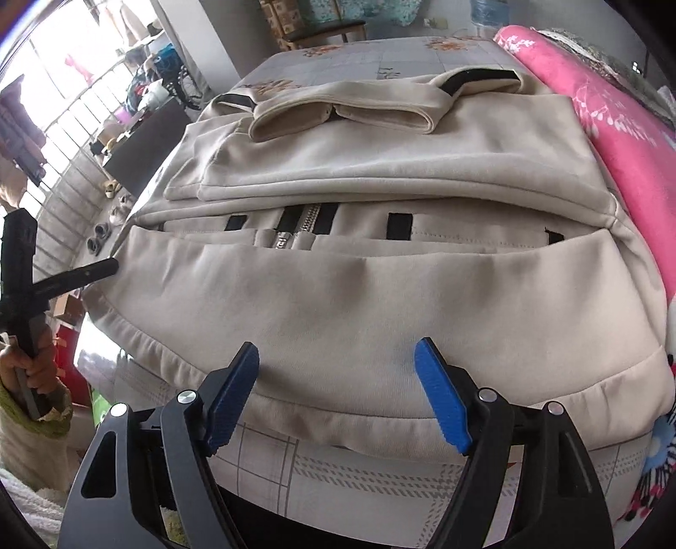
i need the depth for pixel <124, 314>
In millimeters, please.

186

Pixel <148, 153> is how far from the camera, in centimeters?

107.0

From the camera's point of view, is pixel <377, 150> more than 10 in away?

nope

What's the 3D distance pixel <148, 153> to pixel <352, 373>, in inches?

63.9

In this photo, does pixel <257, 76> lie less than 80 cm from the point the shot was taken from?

yep

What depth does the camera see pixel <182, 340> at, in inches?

6.2

